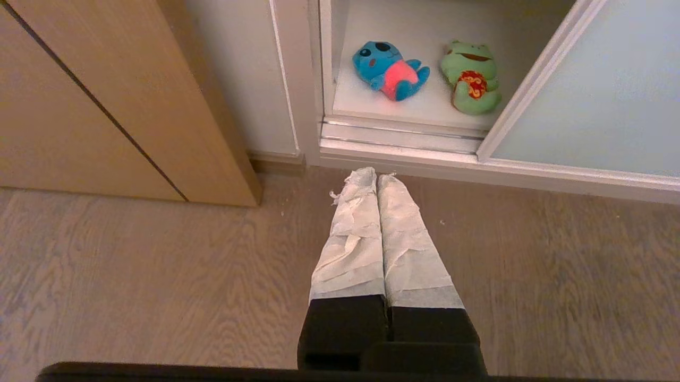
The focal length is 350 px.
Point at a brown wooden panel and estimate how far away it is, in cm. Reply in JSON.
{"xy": [106, 100], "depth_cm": 45.7}
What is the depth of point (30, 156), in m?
0.624
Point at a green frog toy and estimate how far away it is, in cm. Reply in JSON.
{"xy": [470, 76], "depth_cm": 78.3}
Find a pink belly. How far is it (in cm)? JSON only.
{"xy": [390, 70], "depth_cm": 78.1}
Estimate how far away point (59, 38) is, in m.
0.369
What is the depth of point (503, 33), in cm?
94.8
